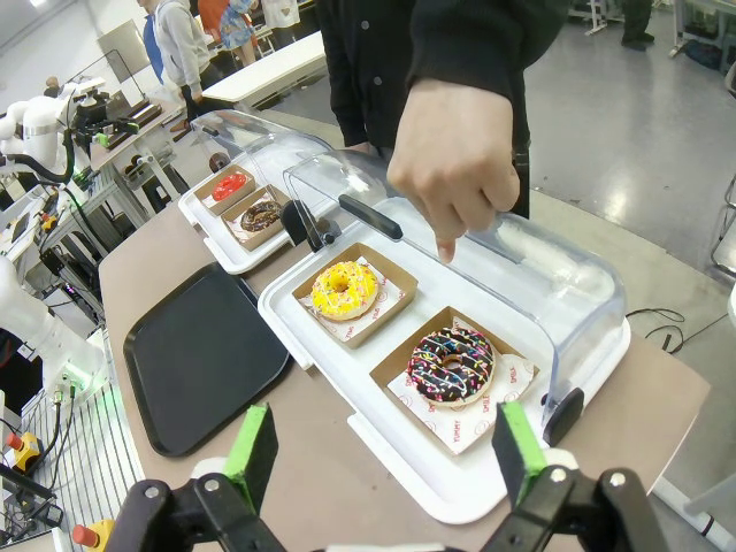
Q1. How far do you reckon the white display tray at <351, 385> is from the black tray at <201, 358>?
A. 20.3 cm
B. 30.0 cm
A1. B. 30.0 cm

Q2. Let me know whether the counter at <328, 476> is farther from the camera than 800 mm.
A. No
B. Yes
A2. A. No

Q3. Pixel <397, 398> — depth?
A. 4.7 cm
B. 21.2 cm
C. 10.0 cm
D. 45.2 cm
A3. D. 45.2 cm

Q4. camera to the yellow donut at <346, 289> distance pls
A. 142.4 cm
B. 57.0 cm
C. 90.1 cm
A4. B. 57.0 cm

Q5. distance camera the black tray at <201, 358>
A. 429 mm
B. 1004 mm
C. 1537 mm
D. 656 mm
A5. D. 656 mm

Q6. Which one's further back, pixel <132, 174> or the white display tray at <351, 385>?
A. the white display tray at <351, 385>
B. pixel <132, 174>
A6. B. pixel <132, 174>

